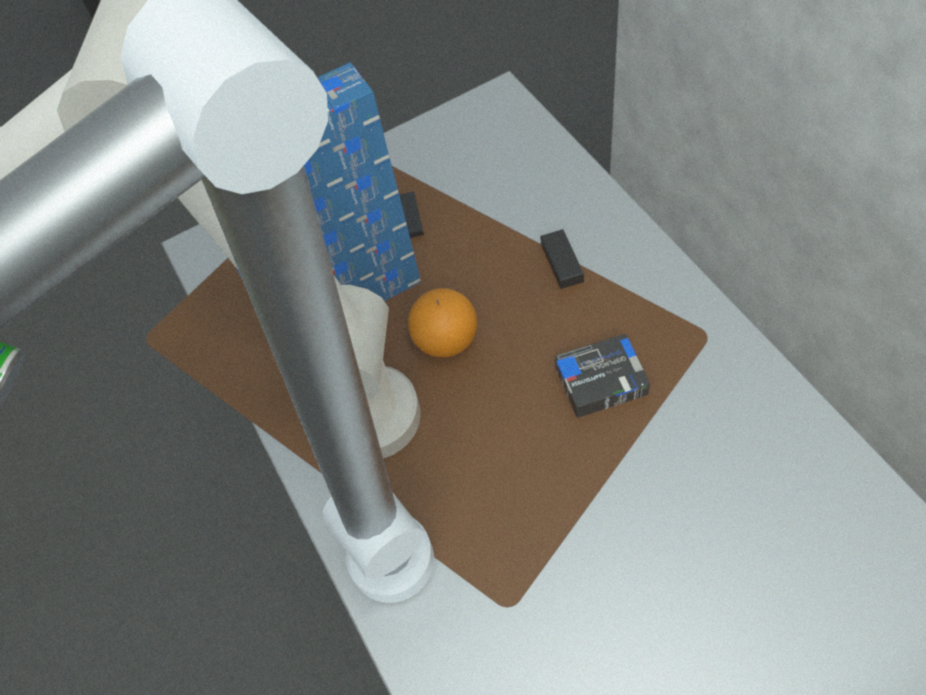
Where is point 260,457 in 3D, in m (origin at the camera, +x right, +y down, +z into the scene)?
(-0.470, 0.255, 2.024)

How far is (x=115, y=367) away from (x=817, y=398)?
1766mm

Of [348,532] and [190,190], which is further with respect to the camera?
[348,532]

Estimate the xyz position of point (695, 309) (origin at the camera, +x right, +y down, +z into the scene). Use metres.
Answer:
(0.283, -0.047, 1.063)

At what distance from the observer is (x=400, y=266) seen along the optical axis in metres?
1.08

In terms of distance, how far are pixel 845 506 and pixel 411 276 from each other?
22.29 inches

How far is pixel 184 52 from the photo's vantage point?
380 mm

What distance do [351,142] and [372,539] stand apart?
39.7cm

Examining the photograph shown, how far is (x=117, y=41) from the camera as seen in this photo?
0.56m

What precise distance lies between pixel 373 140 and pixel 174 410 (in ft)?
4.61

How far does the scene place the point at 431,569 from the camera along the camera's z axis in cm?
91.9

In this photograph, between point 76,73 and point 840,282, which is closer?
point 76,73

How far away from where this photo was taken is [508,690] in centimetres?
85.6

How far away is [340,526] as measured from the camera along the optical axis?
821 millimetres

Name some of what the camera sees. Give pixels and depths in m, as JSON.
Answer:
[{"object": "box", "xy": [602, 375], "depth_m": 0.995}]

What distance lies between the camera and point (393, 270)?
1080 mm

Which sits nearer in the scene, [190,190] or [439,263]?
[190,190]

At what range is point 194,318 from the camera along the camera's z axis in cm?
113.6
